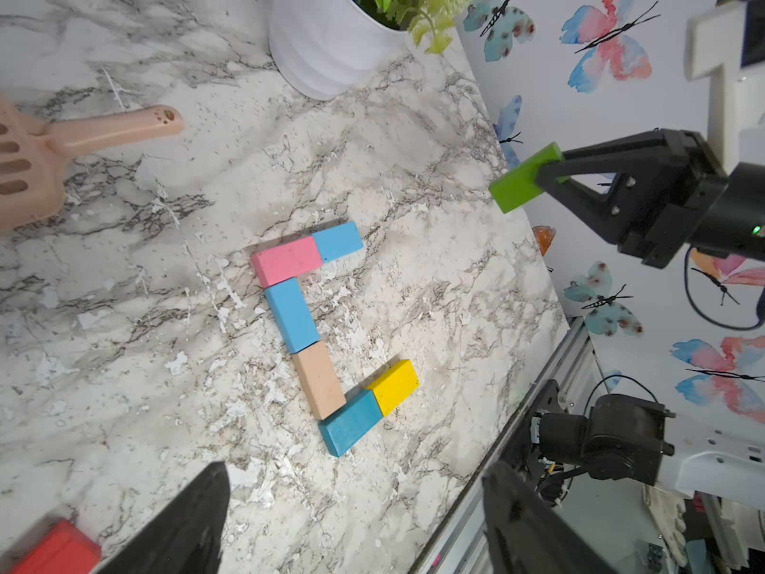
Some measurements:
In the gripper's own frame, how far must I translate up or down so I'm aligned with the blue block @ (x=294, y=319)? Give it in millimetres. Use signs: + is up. -61
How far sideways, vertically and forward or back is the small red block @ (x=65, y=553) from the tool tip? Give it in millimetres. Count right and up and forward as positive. -161, -113, 35
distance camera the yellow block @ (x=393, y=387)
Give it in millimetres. 334
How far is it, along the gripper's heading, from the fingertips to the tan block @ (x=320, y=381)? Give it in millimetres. 161
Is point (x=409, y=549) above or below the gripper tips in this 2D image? below
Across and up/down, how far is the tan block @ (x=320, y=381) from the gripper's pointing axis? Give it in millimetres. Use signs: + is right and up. -31, -108
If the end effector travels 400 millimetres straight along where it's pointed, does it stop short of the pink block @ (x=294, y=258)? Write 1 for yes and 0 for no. 0
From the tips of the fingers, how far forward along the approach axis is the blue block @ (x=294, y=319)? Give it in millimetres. 182
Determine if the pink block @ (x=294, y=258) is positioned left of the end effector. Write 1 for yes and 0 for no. 1
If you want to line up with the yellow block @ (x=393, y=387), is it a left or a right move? right
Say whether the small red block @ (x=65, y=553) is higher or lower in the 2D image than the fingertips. lower
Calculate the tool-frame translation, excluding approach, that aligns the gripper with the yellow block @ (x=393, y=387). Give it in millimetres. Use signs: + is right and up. 41, -145
